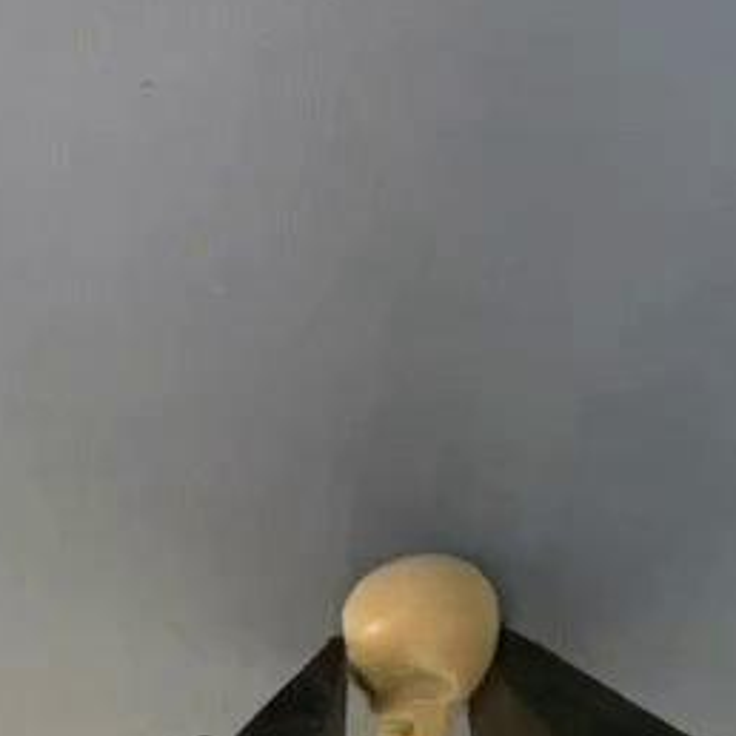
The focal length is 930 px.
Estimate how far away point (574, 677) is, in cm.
8.8
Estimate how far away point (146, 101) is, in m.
0.084
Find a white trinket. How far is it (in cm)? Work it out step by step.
Location: (417, 637)
Edge pixels: (349, 658), (494, 658)
Apparent span = 494 − 349 = 145 px
True span ≈ 1.5 cm
Depth = focal length × true span ÷ apparent span = 930 × 1.5 ÷ 145 = 9.6 cm
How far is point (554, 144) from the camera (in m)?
0.080
